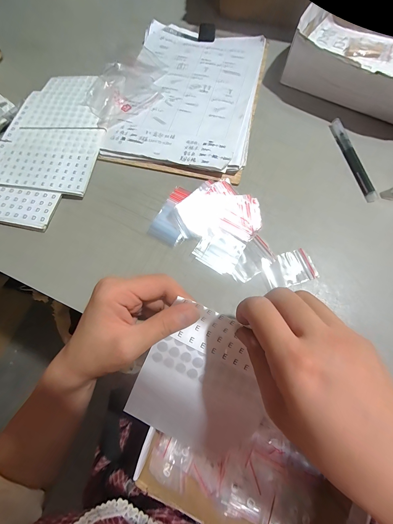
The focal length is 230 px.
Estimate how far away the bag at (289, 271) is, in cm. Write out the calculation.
Edge pixels: (266, 278), (313, 265)
Physical size parallel to the image plane: about 5.8 cm
Size in the image = sqrt((313 - 266)^2 + (278 - 265)^2) = 49 px
Depth = focal length * physical size / size in the image = 230 * 5.8 / 49 = 27.2 cm
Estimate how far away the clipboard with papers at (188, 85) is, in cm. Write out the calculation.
Edge pixels: (191, 29), (165, 171)
Physical size parallel to the image plane: about 22.8 cm
Size in the image = sqrt((191 - 165)^2 + (171 - 29)^2) = 144 px
Depth = focal length * physical size / size in the image = 230 * 22.8 / 144 = 36.4 cm
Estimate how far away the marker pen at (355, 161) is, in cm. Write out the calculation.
Edge pixels: (333, 121), (374, 201)
Physical size parallel to the image plane: about 12.7 cm
Size in the image = sqrt((374 - 333)^2 + (201 - 121)^2) = 90 px
Depth = focal length * physical size / size in the image = 230 * 12.7 / 90 = 32.5 cm
